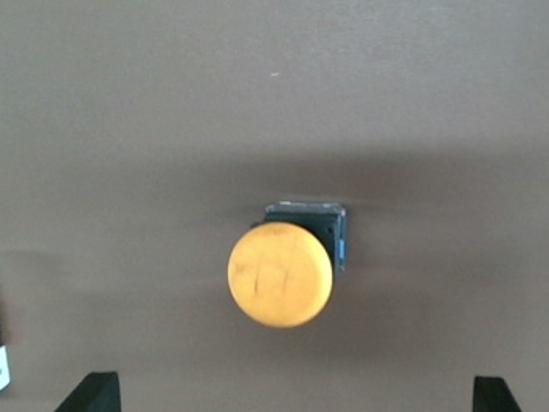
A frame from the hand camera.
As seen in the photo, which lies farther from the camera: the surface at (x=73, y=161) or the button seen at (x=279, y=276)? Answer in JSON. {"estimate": "surface at (x=73, y=161)"}
